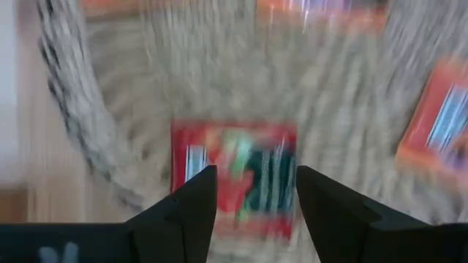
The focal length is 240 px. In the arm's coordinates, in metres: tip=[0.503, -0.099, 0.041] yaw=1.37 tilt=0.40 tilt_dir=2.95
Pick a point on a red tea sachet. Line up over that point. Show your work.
Red tea sachet: pixel (234, 175)
Going straight down, the gripper lands at: (254, 167)
Gap right in the image ≈ -0.012 m
Gap up in the image ≈ -0.005 m
Image right, in the arm's axes = (cos(yaw), sin(yaw)) = (cos(1.37), sin(1.37)) = (0.199, 0.980)
Image up, in the arm's axes = (-sin(yaw), cos(yaw)) = (-0.980, 0.199)
Move = gap right × image right + gap up × image up = -0.012 × (0.199, 0.980) + (-0.005) × (-0.980, 0.199) = (0.003, -0.013) m
Target = tip + move = (0.503, -0.099) + (0.003, -0.013) = (0.506, -0.112) m
Distance to move = √(0.003² + (-0.013)²) = 0.013 m
Lined up already (within 0.02 m)? 0.013 < 0.02, so yes
